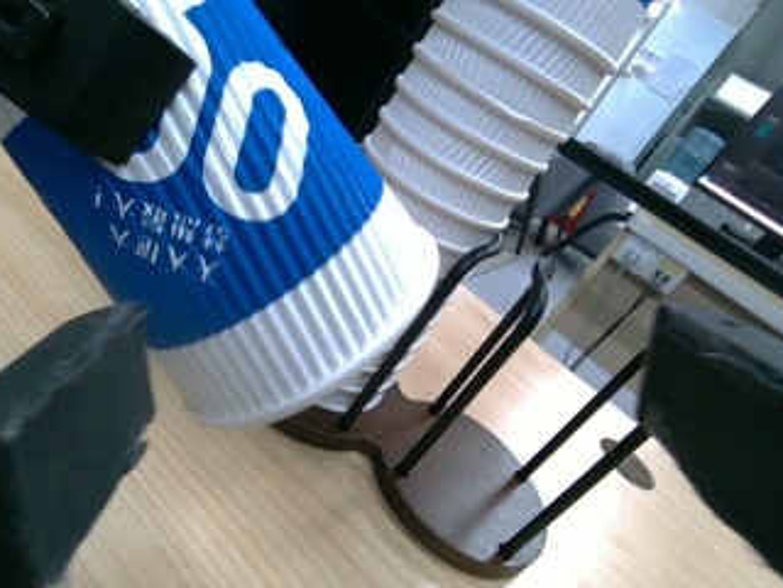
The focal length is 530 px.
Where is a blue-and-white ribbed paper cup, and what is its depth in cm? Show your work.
Position in the image: (250, 231)
Endpoints: (94, 269), (325, 105)
Apparent size = √((325 - 94)² + (269 - 105)²) = 283 px
Actual size ≈ 5.4 cm
Depth = focal length · actual size / apparent size = 530 · 5.4 / 283 = 10.1 cm
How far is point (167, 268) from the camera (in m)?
0.094
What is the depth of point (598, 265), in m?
1.458
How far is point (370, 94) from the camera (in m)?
1.375
